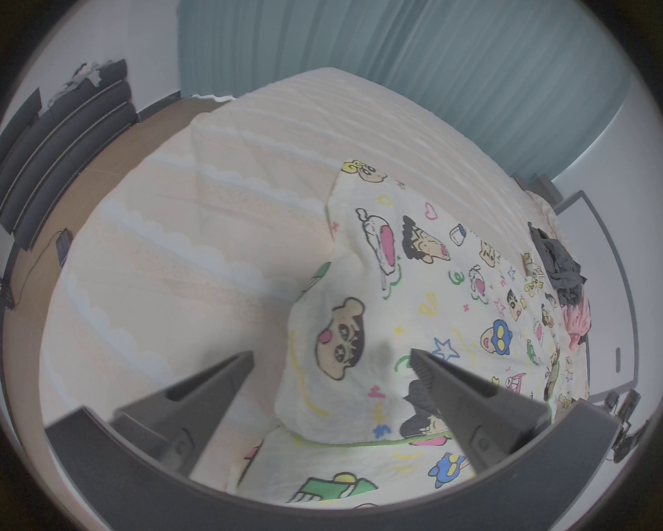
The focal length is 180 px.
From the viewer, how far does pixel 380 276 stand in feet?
0.408

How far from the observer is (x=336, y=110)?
270 millimetres

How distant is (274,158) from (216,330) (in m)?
0.166

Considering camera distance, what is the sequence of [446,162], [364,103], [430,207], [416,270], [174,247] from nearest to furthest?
[174,247] → [416,270] → [430,207] → [446,162] → [364,103]

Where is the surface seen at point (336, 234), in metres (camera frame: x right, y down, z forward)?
(0.005, -0.024, 0.141)

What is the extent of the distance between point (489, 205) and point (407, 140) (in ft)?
0.744

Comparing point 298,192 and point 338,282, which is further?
point 298,192

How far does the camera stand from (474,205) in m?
0.261

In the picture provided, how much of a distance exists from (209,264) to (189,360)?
2.40 inches

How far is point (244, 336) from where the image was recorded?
9.4cm

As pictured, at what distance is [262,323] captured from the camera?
0.101 metres

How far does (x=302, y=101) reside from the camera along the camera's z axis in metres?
0.257

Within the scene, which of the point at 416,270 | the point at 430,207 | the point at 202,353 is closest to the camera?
the point at 202,353

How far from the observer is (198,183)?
12.9cm

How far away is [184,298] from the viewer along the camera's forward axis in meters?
0.092

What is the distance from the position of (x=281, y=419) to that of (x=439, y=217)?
0.233 m

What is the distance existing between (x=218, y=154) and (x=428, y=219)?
0.234 meters

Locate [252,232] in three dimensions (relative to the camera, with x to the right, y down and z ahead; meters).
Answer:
(-0.057, -0.024, 0.124)

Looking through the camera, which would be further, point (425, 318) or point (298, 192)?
point (298, 192)

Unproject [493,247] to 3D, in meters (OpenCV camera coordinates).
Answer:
(0.260, -0.028, 0.222)

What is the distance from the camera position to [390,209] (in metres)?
0.152

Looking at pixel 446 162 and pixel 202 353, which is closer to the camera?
pixel 202 353

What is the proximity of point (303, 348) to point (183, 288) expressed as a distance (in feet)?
0.279
